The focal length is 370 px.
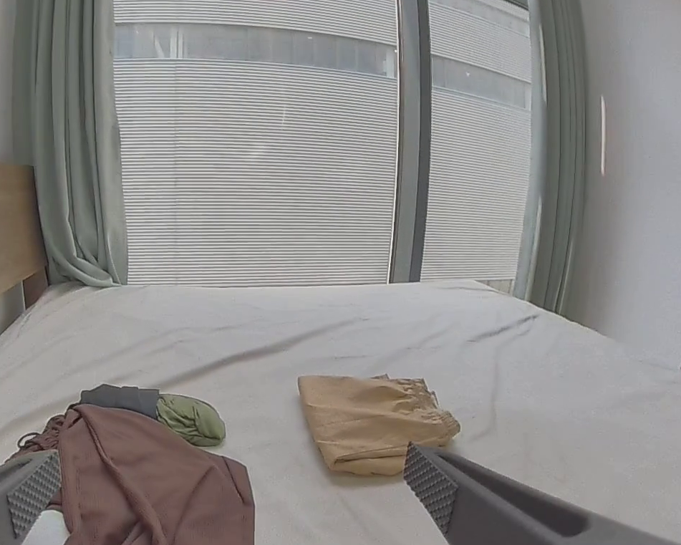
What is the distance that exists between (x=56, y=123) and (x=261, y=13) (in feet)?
3.319

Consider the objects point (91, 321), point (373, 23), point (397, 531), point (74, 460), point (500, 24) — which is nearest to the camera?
point (74, 460)

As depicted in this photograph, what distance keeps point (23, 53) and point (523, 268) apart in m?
2.508

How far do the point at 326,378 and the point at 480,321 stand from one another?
0.765m

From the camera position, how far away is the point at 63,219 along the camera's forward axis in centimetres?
103.2

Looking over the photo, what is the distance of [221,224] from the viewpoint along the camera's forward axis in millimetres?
1514

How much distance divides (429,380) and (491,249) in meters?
1.362

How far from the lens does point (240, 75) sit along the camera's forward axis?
4.710 ft

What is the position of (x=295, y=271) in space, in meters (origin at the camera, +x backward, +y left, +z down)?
(-1.692, 0.203, -0.004)

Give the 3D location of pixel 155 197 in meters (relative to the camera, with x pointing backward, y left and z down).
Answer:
(-1.373, 0.749, -0.318)

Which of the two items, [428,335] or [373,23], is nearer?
[428,335]

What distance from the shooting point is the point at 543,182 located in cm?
192.4

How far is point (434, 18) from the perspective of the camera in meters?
1.680

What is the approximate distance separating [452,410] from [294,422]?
32.0cm

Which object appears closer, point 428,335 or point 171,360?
point 171,360

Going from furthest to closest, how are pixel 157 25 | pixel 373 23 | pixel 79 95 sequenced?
pixel 373 23, pixel 157 25, pixel 79 95

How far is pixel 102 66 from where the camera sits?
102.7 centimetres

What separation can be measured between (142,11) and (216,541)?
69.89 inches

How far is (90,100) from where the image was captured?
3.369 feet

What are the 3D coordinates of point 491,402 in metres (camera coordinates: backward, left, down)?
(-0.772, -0.328, 0.268)

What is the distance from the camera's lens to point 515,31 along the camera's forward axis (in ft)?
6.236

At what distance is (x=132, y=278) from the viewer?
4.535 ft

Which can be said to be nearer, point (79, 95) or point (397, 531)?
point (397, 531)
